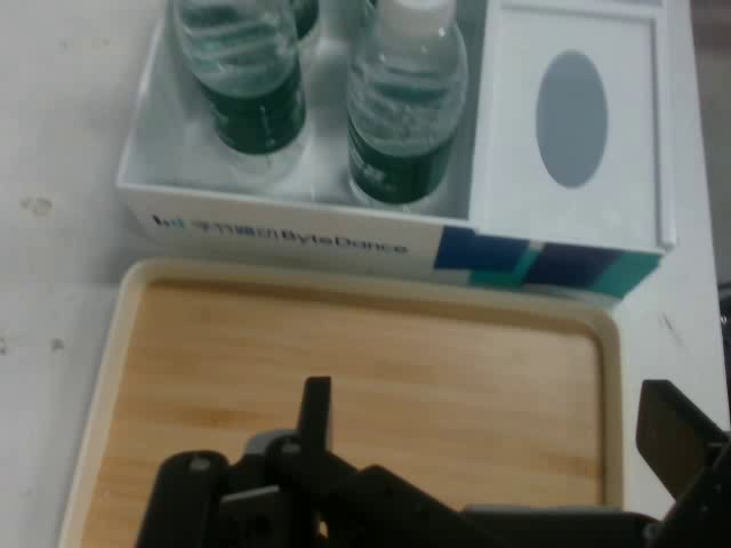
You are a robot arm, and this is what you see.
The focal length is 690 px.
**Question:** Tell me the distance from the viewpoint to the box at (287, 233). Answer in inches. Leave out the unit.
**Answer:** 15.9

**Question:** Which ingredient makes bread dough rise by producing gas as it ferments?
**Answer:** Yeast

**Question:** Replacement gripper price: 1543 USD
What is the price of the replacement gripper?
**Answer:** 1543 USD

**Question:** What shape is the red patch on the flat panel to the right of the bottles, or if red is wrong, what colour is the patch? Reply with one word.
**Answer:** Grey

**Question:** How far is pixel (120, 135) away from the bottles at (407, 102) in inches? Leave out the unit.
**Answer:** 9.4

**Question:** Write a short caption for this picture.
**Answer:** Clear bottles with green labels stand in a white ByteDance box behind a wooden tray.

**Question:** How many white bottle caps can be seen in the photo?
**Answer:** Just one

